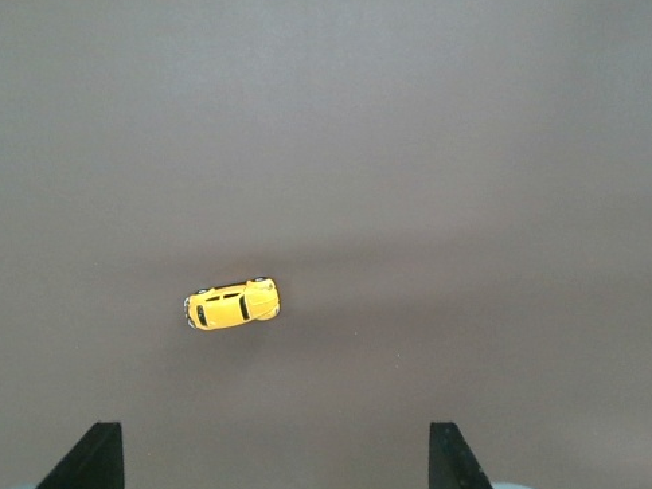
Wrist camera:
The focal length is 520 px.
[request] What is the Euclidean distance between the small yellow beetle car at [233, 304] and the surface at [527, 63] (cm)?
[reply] I get 42.5 cm.
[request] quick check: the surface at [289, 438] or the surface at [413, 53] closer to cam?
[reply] The surface at [413, 53] is closer.
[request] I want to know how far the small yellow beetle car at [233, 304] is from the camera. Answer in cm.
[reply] Roughly 59.4 cm.
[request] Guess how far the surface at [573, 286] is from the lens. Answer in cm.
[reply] I'd estimate 64.2 cm.
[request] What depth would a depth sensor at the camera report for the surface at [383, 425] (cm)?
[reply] Estimated at 67.5 cm.
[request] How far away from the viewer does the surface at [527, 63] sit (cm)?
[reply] Estimated at 57.7 cm.
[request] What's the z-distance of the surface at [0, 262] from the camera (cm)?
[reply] Depth: 60.2 cm.
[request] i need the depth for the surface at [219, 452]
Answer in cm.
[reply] About 67.4 cm.
